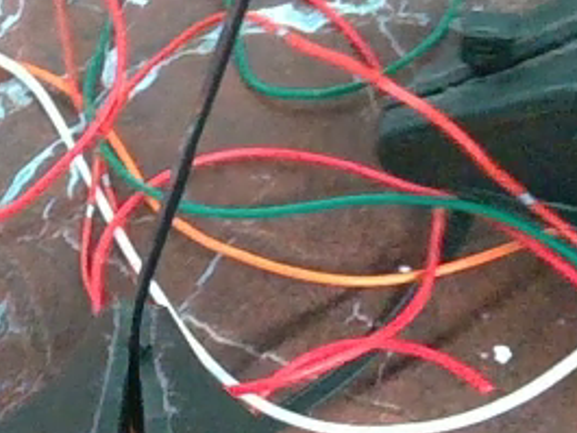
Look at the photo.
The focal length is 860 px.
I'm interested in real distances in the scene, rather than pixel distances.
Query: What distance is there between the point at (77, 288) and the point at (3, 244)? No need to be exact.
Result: About 19mm.
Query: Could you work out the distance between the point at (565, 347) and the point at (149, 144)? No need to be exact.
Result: About 95mm.
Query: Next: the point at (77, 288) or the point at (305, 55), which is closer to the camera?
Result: The point at (77, 288).
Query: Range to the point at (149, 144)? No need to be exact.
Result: About 189mm.
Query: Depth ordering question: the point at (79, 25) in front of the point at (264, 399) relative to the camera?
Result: No.
